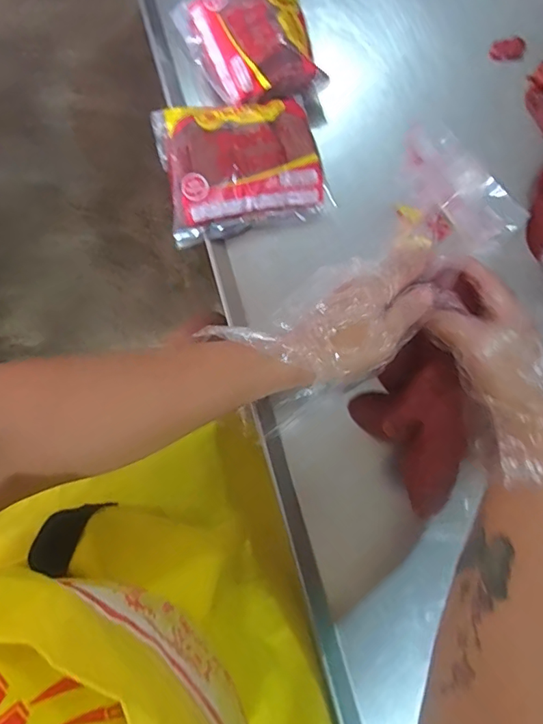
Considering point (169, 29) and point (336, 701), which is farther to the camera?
point (169, 29)

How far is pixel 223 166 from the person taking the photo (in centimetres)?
42.0

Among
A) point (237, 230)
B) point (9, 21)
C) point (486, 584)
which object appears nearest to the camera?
point (486, 584)

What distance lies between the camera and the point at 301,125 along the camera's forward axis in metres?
0.443

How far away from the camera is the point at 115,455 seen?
0.316 m

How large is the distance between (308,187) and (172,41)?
0.731 ft

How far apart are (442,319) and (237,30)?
1.079 feet

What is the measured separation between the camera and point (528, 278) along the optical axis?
1.521 feet

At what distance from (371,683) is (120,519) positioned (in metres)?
0.231

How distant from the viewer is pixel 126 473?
18.13 inches

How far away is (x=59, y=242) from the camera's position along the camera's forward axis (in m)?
1.353

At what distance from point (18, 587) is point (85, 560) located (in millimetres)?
166

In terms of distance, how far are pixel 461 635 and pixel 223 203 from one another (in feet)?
1.163

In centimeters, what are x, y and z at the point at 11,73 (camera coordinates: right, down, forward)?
(-74.6, -82.7, 142.1)

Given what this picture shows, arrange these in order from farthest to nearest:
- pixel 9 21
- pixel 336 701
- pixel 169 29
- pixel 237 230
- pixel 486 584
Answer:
pixel 9 21
pixel 169 29
pixel 237 230
pixel 336 701
pixel 486 584

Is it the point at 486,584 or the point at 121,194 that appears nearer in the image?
the point at 486,584

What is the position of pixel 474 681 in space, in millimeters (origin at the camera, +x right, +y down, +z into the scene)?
(99, 155, 240)

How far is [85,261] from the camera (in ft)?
4.446

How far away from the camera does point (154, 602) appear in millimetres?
353

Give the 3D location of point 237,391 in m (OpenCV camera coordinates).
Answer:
(-0.023, 0.020, 0.342)

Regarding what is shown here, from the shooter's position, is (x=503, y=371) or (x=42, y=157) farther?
(x=42, y=157)

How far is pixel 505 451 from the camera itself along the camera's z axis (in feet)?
1.010

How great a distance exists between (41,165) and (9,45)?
38.9cm
